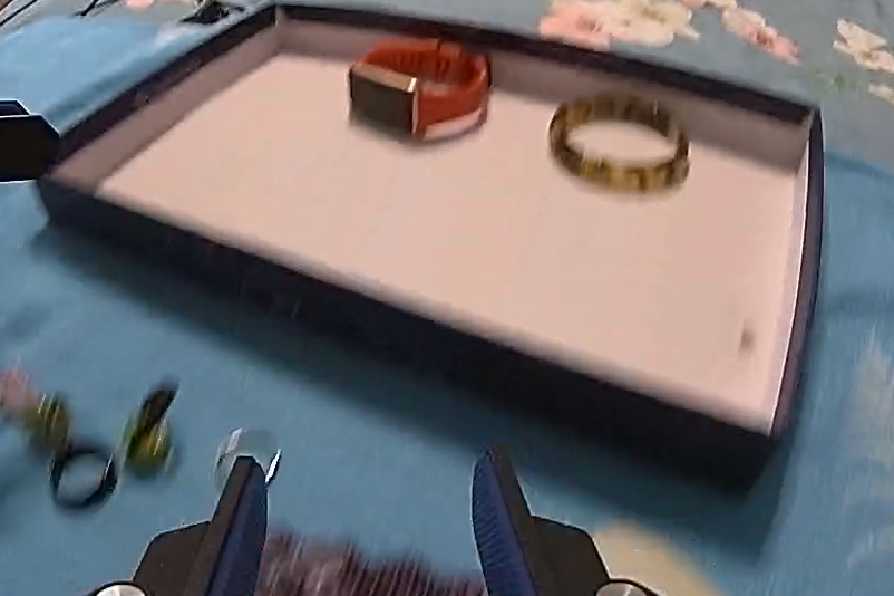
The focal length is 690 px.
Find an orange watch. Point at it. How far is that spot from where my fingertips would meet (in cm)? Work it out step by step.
Where the fingertips would meet: at (371, 495), depth ≈ 12.9 cm
Orange watch: at (418, 86), depth ≈ 28.5 cm
Forward = object depth - fingertip depth = 28.5 - 12.9 = 15.6 cm
Right of the fingertips ≈ 2.2 cm
Down from the fingertips ≈ -13.1 cm
Straight-line distance = sqrt(forward^2 + right^2 + down^2) = sqrt(15.6^2 + 2.2^2 + (-13.1)^2) = 20.5 cm
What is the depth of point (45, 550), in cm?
17.3
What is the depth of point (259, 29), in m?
0.369
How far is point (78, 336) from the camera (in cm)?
23.5
